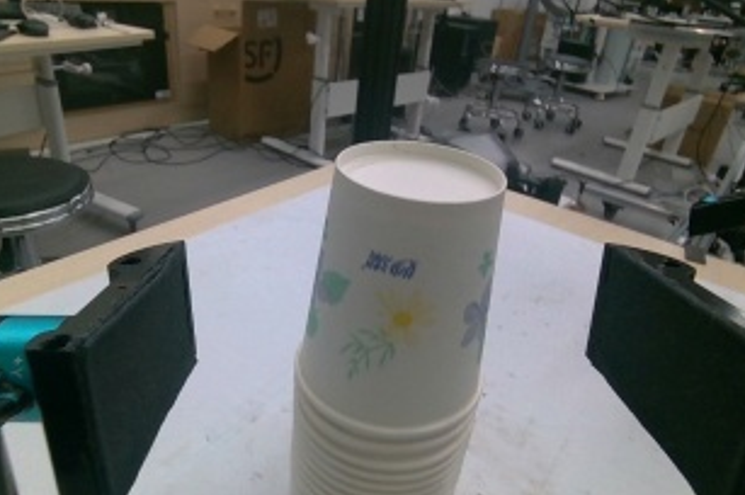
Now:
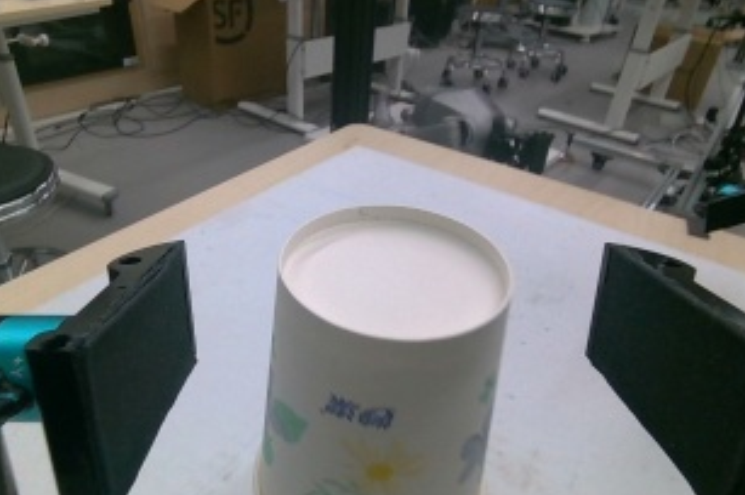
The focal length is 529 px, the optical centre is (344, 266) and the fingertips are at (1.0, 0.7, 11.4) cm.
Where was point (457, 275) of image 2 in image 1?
[465, 184]
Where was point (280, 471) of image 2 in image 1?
[322, 337]
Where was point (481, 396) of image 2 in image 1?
[480, 267]
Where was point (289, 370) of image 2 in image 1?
[339, 244]
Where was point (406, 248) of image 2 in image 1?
[428, 173]
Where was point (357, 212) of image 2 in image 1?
[392, 146]
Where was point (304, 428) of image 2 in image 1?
[347, 286]
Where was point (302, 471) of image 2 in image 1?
[341, 328]
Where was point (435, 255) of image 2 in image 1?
[449, 177]
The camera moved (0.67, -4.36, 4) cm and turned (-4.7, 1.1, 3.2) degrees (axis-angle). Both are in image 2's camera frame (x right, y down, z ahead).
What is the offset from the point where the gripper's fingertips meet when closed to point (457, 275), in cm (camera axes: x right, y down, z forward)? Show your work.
Same point in image 1: (465, 184)
Lens distortion: small
Without the rotation = (465, 184) rotated by (4.7, -1.1, -3.2) degrees = (450, 133)
Parallax in y = 133 - 275 = -142 px
Pixels from centre = 133 - 266 = -133 px
Depth = (focal length × move down - pixels from centre × move ahead) / parallax = (529 × (-4.36) - (-133) × 4) / (-142) = (-2306.44 - (-532)) / (-142) = -1774.44 / (-142) = 12.5 cm
Right of the camera = (x - centre x) × depth / focal length = (457 - 344) × 12.5 / 529 = 2.7 cm
Down from the camera = (y - centre y) × depth / focal length = (275 - 266) × 12.5 / 529 = 0.2 cm
From the fingertips = (right, down, depth) - fingertips = (2.7, 0.2, 12.5) - (1.0, 0.7, 11.4) = (1.7, -0.5, 1.1) cm
If I closed now, would that point be between the fingertips? maybe
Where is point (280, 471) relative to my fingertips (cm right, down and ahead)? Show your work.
Same point in image 1: (322, 337)
Lens distortion: small
Without the rotation = (322, 337) rotated by (4.7, -1.1, -3.2) degrees = (315, 295)
Parallax in y = 295 - 471 = -176 px
Pixels from centre = 295 - 266 = 29 px
Depth = (focal length × move down - pixels from centre × move ahead) / parallax = (529 × (-4.36) - 29 × 4) / (-176) = (-2306.44 - 116) / (-176) = -2422.44 / (-176) = 13.8 cm
Right of the camera = (x - centre x) × depth / focal length = (280 - 344) × 13.8 / 529 = -1.7 cm
Down from the camera = (y - centre y) × depth / focal length = (471 - 266) × 13.8 / 529 = 5.3 cm
From the fingertips = (right, down, depth) - fingertips = (-1.7, 5.3, 13.8) - (1.0, 0.7, 11.4) = (-2.7, 4.6, 2.4) cm
If I closed now, would that point be between the fingertips? no
